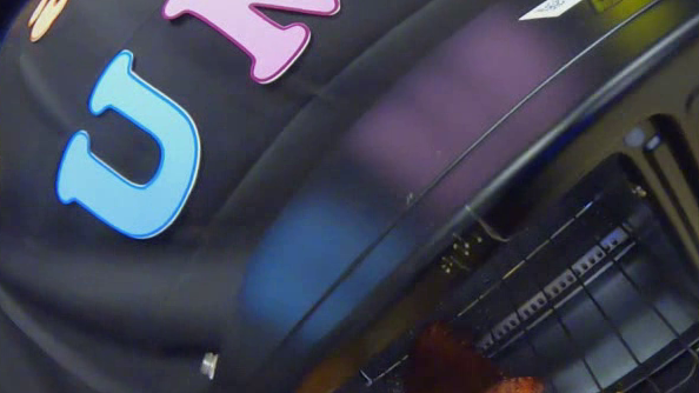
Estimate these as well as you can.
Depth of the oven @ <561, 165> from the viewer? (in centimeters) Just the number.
7

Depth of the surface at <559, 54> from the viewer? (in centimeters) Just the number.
9

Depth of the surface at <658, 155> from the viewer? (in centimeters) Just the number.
7

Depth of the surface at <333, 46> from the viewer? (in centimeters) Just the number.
55

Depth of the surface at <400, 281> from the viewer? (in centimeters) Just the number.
9

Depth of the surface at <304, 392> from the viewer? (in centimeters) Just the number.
11

